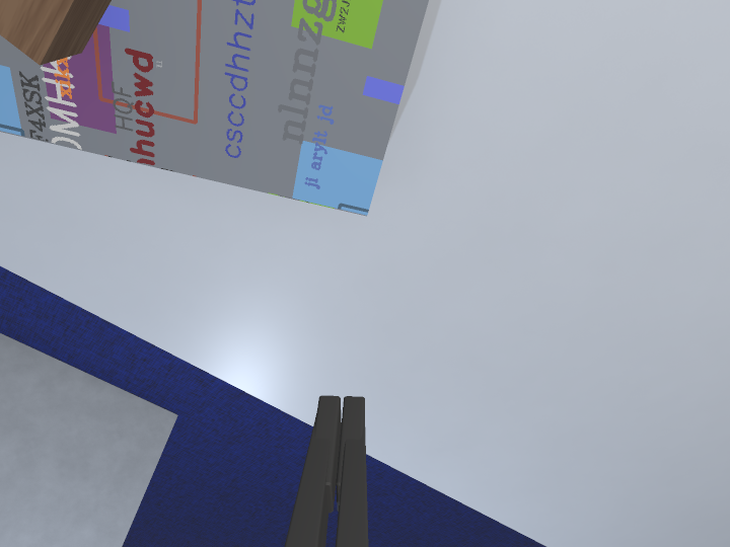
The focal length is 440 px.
How much farther than point <73, 518> is point <251, 513> from the camera (meters)?
=> approx. 0.744 m
Which has the larger depth value, point <420, 88> or point <218, 19>?
=> point <420, 88>
Relative to point <219, 81>, how far back does point <164, 418> sit (meters)?
=> approx. 1.273 m
Judge whether point <688, 270> lies more than 0.4 m away from the camera. Yes or no?
=> no
